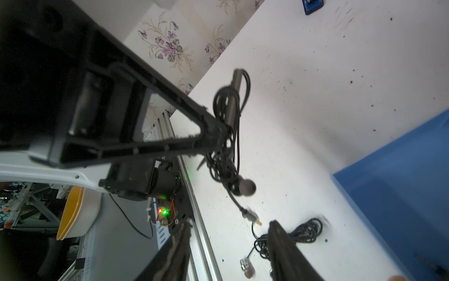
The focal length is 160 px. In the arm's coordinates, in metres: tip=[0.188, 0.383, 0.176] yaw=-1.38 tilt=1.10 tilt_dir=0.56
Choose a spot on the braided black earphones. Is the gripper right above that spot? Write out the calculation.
Braided black earphones: pixel (303, 231)
Where the gripper would land: (299, 233)
Gap right in the picture: about 0.008 m
Gap up in the picture: about 0.001 m
Picture right, in the arm's axes = (cos(yaw), sin(yaw)) = (cos(-1.38), sin(-1.38)) = (0.190, -0.982)
Picture up, in the arm's axes = (-sin(yaw), cos(yaw)) = (0.982, 0.190)
Move = gap right * picture right + gap up * picture up = 0.008 * (0.190, -0.982) + 0.001 * (0.982, 0.190) = (0.003, -0.008) m
Goal = tip + move = (0.188, 0.383) + (0.003, -0.008) = (0.191, 0.375) m
Distance to move = sqrt(0.003^2 + (-0.008)^2) = 0.009 m
Lined up (within 0.02 m)? 0.009 < 0.02, so yes
